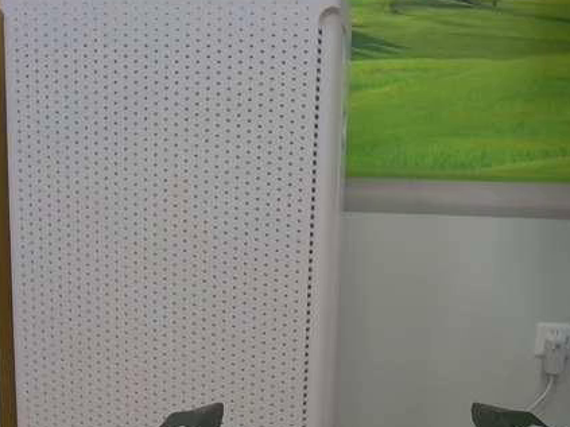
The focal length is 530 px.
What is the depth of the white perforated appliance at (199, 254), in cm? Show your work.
Real size ≈ 55.6 cm
Opposite edges: (12, 254), (336, 254)
Apparent size = 336 − 12 = 324 px
Distance from the camera = focal length × real size ÷ apparent size = 530 × 55.6 ÷ 324 = 91.0 cm
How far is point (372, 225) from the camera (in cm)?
133.5
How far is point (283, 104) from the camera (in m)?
0.812
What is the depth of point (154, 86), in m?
0.833
